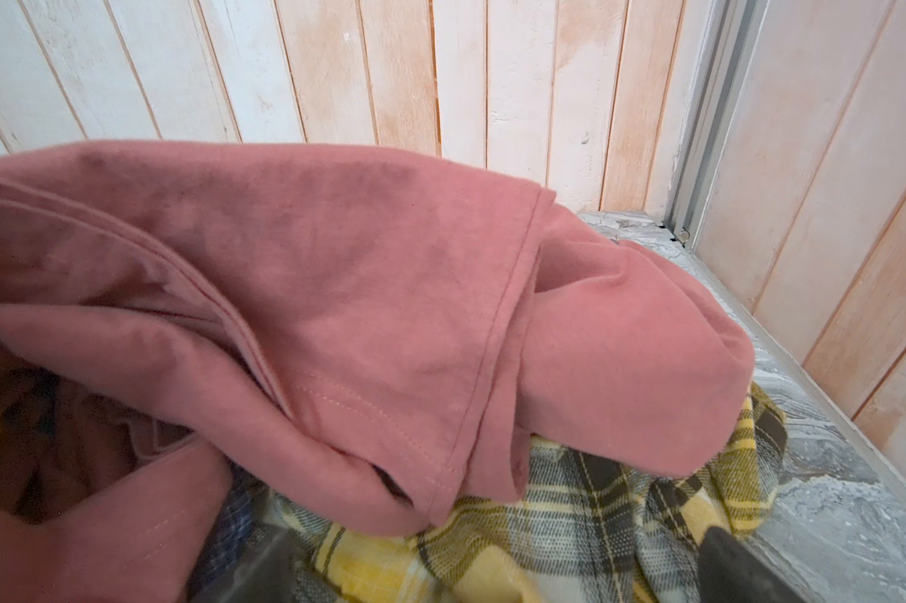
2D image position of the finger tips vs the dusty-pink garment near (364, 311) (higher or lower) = Lower.
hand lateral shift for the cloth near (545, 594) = 1.5cm right.
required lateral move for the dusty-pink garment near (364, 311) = Left.
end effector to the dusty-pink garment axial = 5.4cm.
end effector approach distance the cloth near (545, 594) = 1.8cm.
